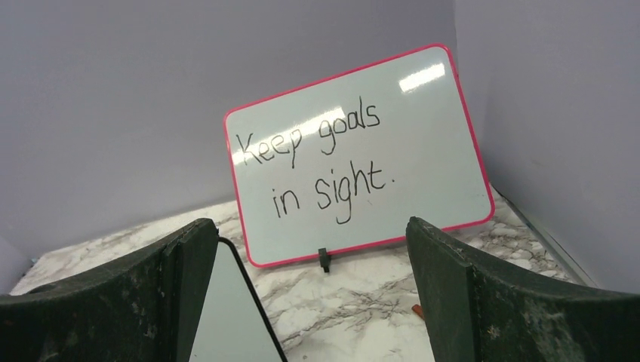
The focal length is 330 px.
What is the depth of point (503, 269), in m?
0.085
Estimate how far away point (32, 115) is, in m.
0.687
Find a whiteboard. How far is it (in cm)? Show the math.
Location: (354, 154)
Edges: (236, 196), (472, 129)
Apparent size = sqrt((472 - 236)^2 + (196 - 129)^2) = 245 px
True size: about 41.6 cm
Distance = focal length * true size / apparent size = 330 * 41.6 / 245 = 56.0 cm
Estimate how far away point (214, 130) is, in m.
0.735
